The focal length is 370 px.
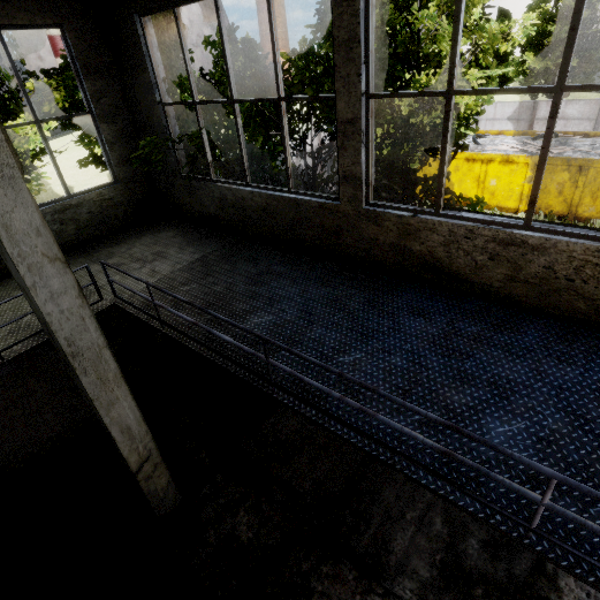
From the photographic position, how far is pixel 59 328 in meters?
4.24

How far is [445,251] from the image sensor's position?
4.43m

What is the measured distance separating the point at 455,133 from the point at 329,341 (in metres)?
7.42

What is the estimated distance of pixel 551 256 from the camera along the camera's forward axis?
3755 millimetres

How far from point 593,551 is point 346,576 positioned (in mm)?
4530

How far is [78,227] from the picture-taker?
22.4 ft

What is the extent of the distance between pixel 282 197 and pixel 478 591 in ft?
21.0

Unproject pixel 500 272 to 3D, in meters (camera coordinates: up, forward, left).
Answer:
(0.32, 4.15, -2.23)

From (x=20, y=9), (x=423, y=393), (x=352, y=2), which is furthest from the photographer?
(x=20, y=9)

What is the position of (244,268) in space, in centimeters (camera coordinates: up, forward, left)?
(50, 567, 86)

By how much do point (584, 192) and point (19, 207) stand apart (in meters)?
18.4

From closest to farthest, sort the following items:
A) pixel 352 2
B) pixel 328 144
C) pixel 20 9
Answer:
pixel 352 2
pixel 20 9
pixel 328 144

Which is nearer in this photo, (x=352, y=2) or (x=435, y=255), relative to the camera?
(x=352, y=2)

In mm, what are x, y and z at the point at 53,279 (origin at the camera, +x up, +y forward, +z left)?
(241, 4029, 2738)

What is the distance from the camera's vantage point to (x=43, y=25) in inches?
219

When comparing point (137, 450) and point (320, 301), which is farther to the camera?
point (137, 450)

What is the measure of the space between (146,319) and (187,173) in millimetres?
3127

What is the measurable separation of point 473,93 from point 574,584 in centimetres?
671

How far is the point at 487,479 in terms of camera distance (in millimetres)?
2728

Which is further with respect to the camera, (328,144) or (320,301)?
(328,144)

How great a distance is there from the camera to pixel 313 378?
3675 mm

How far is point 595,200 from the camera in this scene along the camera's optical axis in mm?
14697

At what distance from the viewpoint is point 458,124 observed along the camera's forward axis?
897 centimetres
